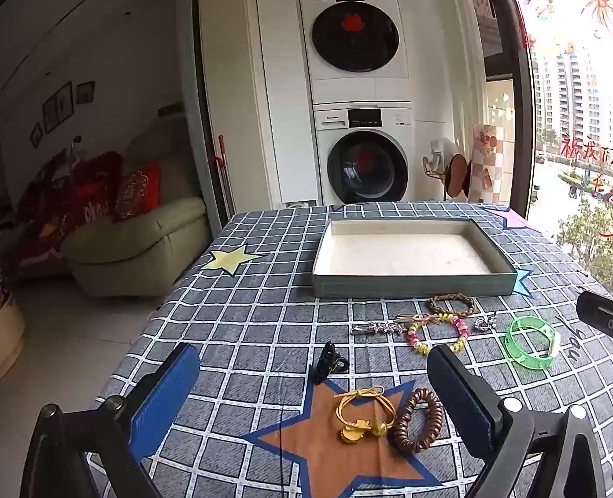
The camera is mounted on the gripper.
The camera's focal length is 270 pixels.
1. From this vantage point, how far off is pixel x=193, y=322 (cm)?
Pixel x=193, y=322 sits about 33.7 cm away.
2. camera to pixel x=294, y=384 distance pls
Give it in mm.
Its depth is about 239 mm.
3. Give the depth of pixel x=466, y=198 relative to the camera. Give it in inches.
Around 53.4 in.
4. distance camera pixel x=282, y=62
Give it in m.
Pixel x=282, y=62 sits about 1.334 m away.
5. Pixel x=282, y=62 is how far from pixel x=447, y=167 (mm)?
I'd say 1126 mm.
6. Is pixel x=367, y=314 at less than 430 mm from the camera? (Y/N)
Y
